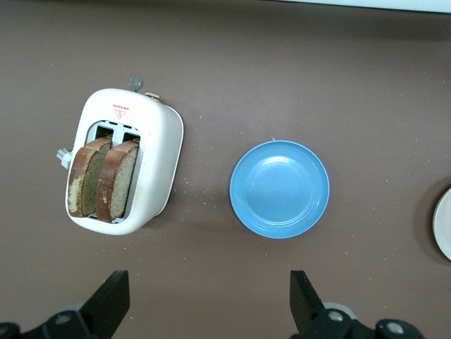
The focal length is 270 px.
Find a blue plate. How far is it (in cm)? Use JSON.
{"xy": [279, 183], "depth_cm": 56.1}
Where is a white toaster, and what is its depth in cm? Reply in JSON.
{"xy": [127, 114], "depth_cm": 40.0}
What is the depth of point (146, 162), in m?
0.41
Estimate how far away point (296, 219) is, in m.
0.56
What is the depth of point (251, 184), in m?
0.56
